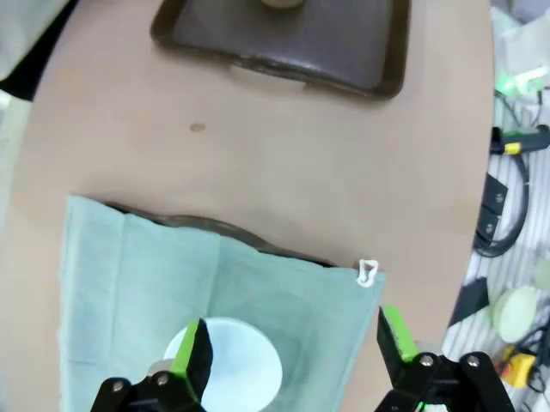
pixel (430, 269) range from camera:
34.0cm
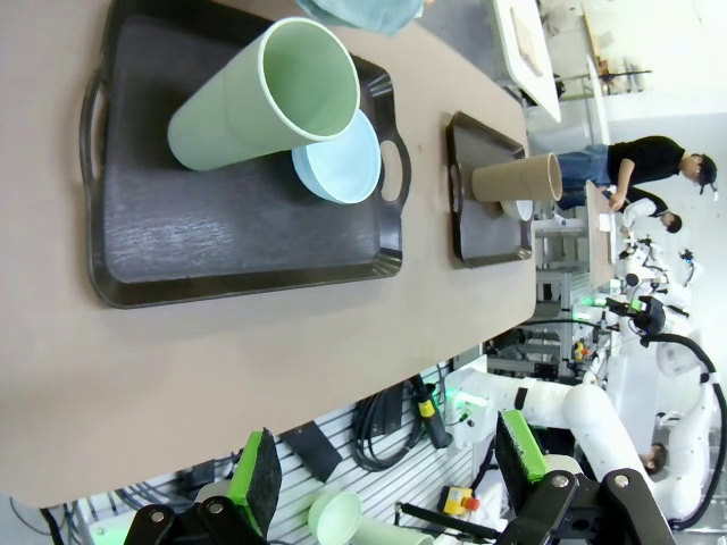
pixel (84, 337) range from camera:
27.4cm
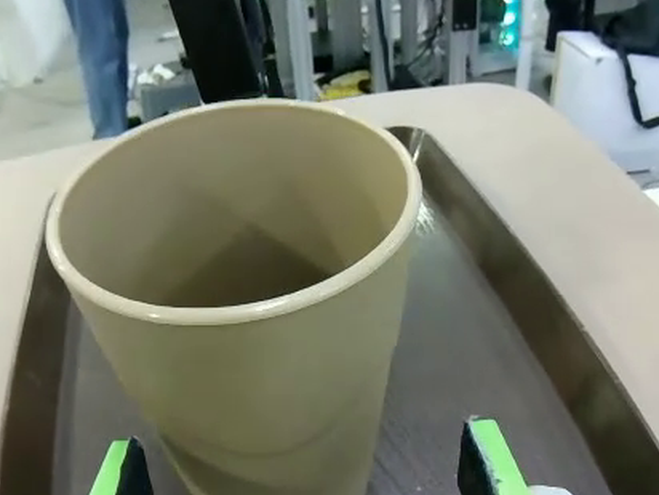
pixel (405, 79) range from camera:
223.5cm
